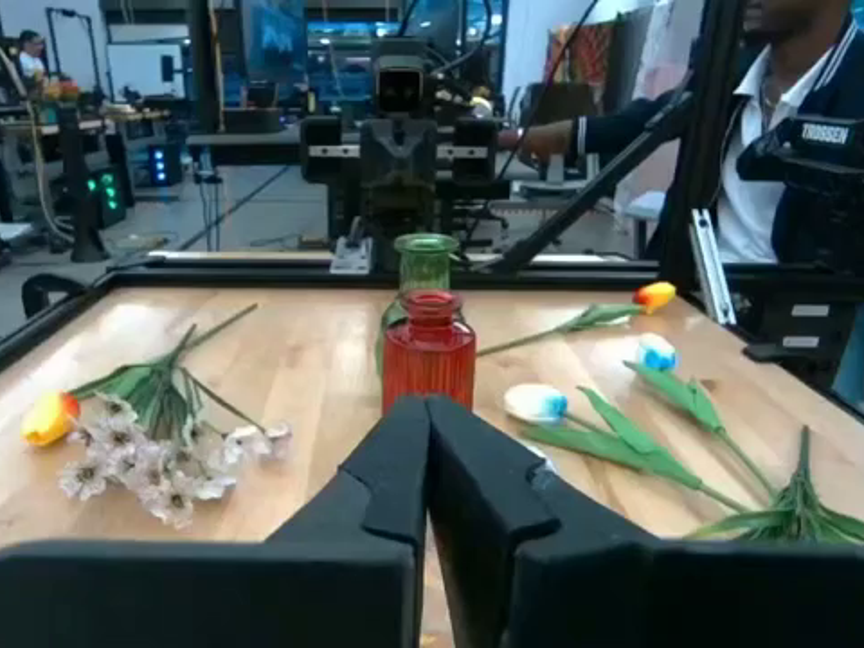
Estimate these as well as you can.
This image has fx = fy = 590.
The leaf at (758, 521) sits 319 mm from the camera.
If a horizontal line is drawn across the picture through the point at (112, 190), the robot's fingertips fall below it.
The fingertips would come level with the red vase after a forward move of 197 mm.
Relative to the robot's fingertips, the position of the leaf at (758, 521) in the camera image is lower.
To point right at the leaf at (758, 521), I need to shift 205 mm to the right and 153 mm down.
